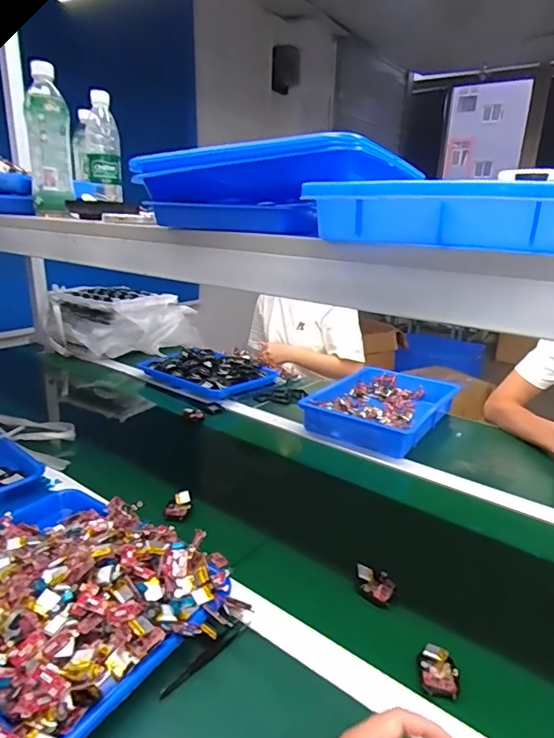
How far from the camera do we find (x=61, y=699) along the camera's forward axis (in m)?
0.39

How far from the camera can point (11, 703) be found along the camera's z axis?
39.6 centimetres

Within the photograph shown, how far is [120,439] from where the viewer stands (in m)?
1.40

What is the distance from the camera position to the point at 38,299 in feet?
4.83

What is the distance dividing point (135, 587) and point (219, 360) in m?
0.78

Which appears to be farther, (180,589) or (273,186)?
(273,186)

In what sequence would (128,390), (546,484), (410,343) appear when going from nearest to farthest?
(546,484)
(128,390)
(410,343)

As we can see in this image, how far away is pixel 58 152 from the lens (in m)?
0.71

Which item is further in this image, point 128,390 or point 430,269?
point 128,390

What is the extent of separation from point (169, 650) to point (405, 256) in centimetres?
42.9

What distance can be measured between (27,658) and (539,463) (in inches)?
33.81

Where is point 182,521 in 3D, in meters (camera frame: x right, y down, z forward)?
(-0.137, 0.222, 0.691)

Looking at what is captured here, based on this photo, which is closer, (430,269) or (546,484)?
(430,269)

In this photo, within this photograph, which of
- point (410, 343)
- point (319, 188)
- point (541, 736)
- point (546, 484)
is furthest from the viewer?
point (410, 343)

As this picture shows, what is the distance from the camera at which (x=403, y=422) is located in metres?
1.00

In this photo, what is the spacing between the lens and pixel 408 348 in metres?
2.79

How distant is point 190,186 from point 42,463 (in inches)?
22.23

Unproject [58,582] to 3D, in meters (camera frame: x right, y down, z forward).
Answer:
(-0.220, 0.215, 0.478)

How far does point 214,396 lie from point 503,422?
25.20 inches

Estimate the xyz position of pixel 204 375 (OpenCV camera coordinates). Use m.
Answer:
(-0.178, 0.017, 1.172)

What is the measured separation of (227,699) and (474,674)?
243 mm

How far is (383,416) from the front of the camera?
102.5 cm

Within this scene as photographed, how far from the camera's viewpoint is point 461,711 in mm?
441
